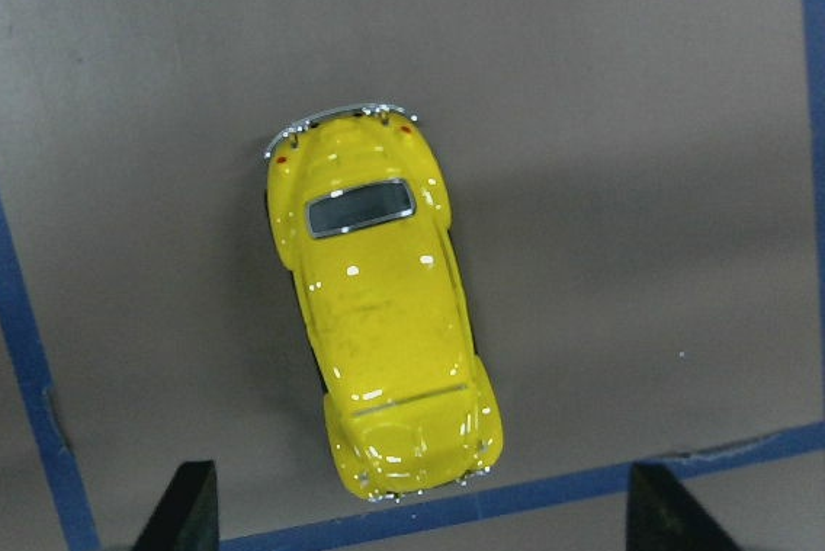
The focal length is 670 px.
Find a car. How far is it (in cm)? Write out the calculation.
Location: (358, 207)
Edges: (303, 318), (461, 279)
Apparent size = sqrt((461 - 303)^2 + (318 - 279)^2) = 163 px
True size ≈ 4.0 cm
Distance from the camera = focal length * true size / apparent size = 670 * 4.0 / 163 = 16.4 cm
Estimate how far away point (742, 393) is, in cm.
19.7
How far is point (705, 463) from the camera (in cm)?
20.1
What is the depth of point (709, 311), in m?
0.192
